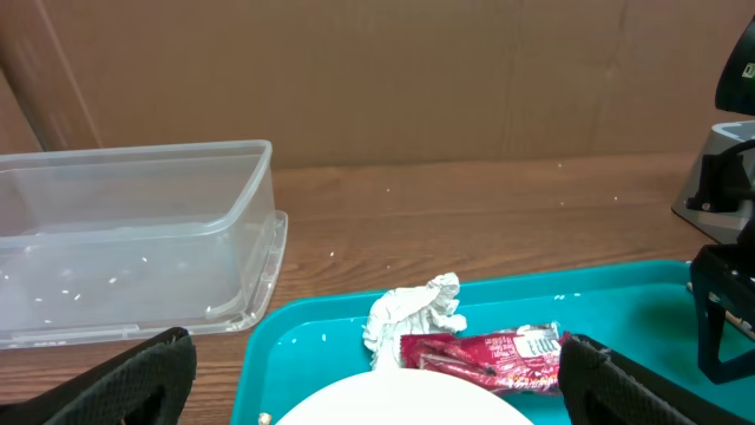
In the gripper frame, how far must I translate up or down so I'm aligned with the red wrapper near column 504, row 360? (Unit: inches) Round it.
6 down
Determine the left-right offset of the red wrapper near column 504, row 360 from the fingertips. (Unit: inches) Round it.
4 to the right
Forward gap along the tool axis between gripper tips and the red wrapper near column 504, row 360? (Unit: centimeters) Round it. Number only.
13
